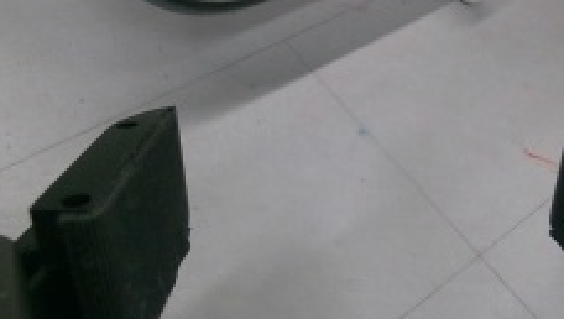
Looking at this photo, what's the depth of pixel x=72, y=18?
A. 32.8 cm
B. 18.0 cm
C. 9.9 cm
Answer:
B. 18.0 cm
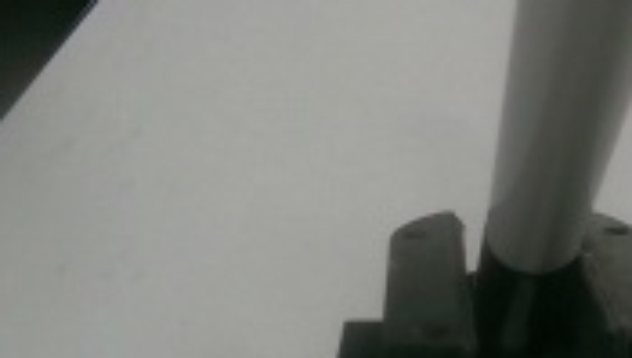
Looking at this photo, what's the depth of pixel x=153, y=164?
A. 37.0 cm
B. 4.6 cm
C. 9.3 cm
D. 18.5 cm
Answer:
D. 18.5 cm
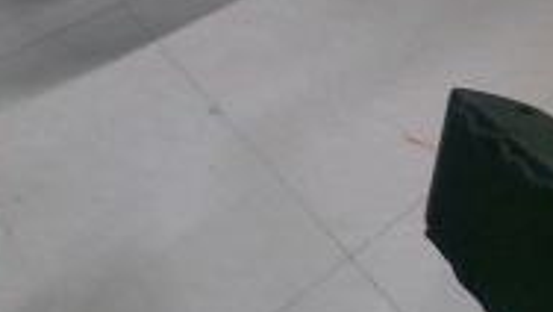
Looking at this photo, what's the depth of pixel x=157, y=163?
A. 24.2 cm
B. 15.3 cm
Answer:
B. 15.3 cm
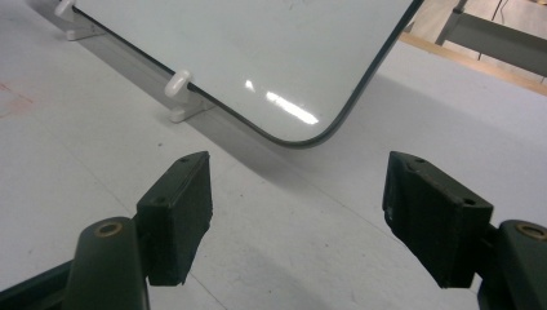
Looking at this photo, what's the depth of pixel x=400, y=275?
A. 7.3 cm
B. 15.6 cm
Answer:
B. 15.6 cm
